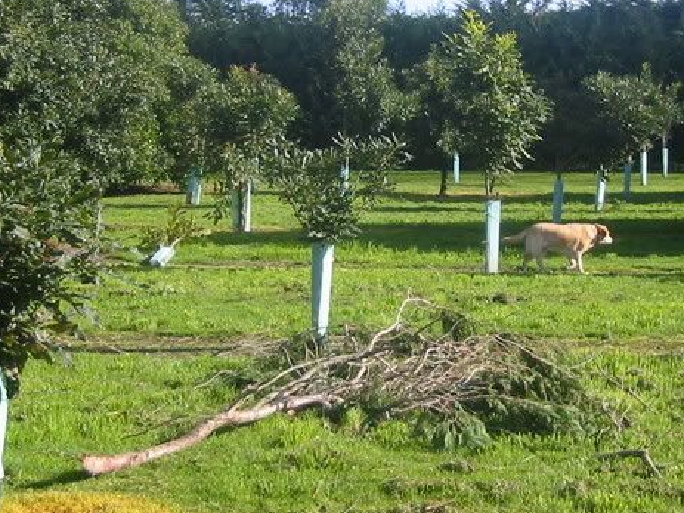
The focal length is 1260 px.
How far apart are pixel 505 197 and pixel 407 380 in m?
35.2

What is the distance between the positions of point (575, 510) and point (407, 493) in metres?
1.17

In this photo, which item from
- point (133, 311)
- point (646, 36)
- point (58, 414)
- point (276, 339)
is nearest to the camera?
point (58, 414)

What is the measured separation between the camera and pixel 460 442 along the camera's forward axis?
33.0 ft

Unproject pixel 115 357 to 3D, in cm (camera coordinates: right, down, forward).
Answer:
(-251, 112, 1428)

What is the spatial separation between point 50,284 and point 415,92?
4445 cm

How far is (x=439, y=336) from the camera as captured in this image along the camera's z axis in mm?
12256

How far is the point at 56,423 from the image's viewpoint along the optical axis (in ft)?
35.2

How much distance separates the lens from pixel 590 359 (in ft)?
43.4

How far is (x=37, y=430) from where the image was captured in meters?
10.5

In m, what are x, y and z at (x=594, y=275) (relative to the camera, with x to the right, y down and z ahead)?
(4.45, 0.34, 22.08)

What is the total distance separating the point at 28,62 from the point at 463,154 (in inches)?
345

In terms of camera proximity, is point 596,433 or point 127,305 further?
point 127,305

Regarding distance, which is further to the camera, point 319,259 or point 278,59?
point 278,59

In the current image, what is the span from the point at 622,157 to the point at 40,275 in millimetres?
33563

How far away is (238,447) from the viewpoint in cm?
998

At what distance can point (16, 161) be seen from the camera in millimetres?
7418

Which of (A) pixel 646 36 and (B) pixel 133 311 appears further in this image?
(A) pixel 646 36

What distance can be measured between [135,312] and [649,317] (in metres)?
6.96

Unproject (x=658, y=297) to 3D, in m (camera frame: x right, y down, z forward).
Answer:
(4.73, 0.62, 18.71)

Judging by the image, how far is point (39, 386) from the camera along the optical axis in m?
12.4

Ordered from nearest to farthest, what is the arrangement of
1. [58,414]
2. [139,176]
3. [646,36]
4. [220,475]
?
[220,475] → [58,414] → [139,176] → [646,36]

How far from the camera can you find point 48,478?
30.0 ft
